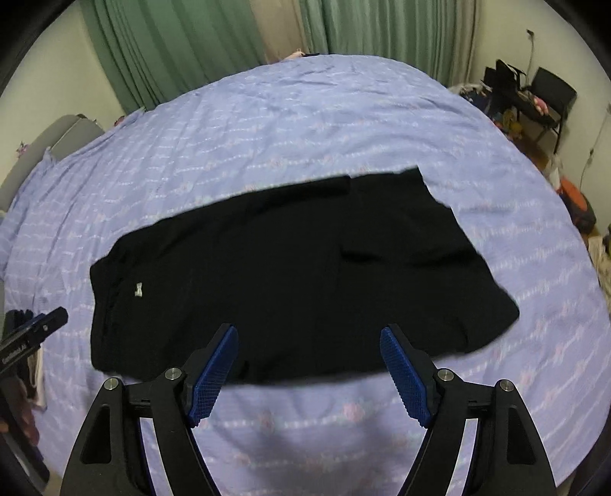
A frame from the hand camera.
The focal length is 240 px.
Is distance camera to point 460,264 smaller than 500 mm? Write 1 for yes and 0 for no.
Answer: 1
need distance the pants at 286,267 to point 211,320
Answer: 93 mm
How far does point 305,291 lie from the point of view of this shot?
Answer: 223 mm
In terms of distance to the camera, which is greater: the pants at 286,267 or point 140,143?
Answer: point 140,143
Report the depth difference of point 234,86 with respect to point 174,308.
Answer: 453 mm
